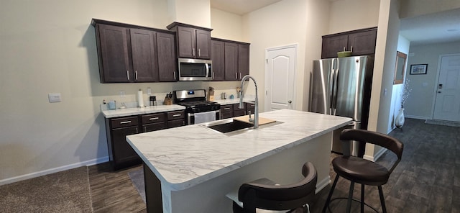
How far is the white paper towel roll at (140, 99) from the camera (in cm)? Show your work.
Endpoints: (139, 88), (141, 107)
Real span ≈ 32.5 cm
Span in the image = √((141 − 139)² + (107 − 88)²) = 19 px
Focal length ≈ 200 px
Distance = focal length × real span / span in the image = 200 × 32.5 / 19 = 342.1 cm
